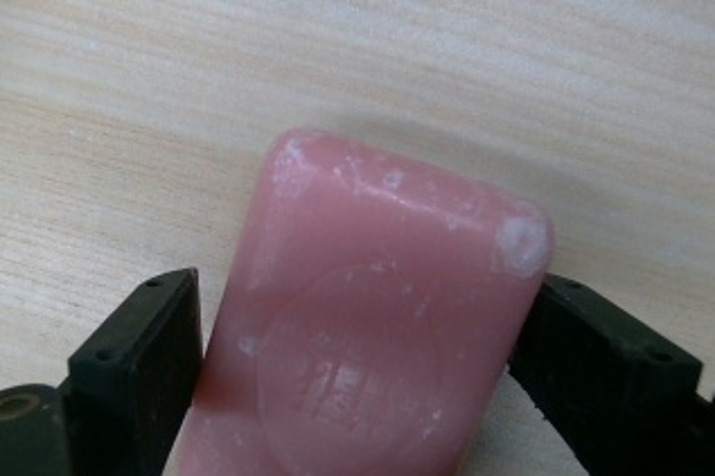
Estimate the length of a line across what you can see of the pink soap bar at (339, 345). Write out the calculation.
Real size ≈ 4.9 cm
Endpoints: (222, 308), (488, 394)
Apparent size = √((488 - 222)² + (394 - 308)²) = 280 px
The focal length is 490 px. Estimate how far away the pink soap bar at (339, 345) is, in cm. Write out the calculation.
Depth = focal length × real size / apparent size = 490 × 4.9 / 280 = 8.6 cm
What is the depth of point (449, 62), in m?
0.102
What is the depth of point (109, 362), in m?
0.063
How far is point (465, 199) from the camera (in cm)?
8.0
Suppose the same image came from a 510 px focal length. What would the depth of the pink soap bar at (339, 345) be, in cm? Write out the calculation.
Depth = focal length × real size / apparent size = 510 × 4.9 / 280 = 8.9 cm
